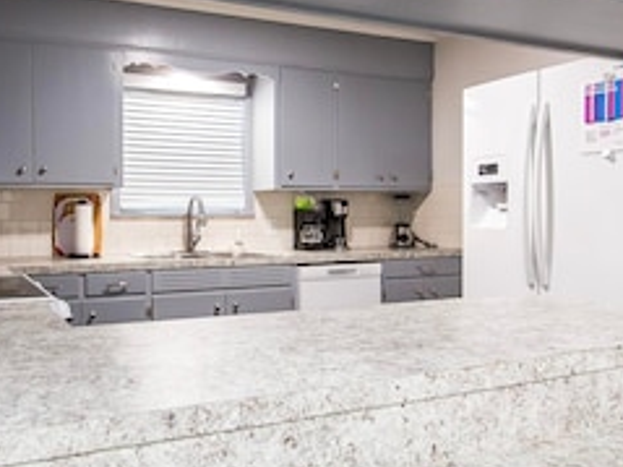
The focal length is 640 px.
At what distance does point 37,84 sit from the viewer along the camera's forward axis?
3262 millimetres

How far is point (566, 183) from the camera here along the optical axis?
119 inches

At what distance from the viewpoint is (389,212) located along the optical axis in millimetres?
4875

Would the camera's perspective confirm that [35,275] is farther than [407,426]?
Yes

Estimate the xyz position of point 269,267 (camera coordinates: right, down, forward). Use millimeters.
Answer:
(-273, 187, 3569)

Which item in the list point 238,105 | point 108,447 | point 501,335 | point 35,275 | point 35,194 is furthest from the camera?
point 238,105

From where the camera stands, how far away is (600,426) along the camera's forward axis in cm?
124

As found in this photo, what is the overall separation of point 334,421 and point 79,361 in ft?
1.39

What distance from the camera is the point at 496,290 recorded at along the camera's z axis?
338 centimetres

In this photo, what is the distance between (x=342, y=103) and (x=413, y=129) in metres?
0.59

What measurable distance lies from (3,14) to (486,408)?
10.4ft

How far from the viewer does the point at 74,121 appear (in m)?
3.36

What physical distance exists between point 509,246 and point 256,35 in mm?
1951

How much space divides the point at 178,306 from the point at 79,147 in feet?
3.45

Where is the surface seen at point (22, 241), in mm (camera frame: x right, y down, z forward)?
(-1705, 44, 3466)

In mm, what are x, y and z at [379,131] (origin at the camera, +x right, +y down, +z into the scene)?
(409, -703, 4478)

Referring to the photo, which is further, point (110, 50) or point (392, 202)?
point (392, 202)

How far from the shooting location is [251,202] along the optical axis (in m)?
4.26

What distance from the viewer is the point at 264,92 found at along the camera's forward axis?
412cm

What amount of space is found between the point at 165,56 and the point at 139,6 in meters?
0.31

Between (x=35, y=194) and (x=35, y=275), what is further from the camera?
(x=35, y=194)

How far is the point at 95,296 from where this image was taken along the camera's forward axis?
10.1 feet

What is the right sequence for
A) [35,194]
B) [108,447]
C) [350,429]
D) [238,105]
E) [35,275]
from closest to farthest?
[108,447] < [350,429] < [35,275] < [35,194] < [238,105]
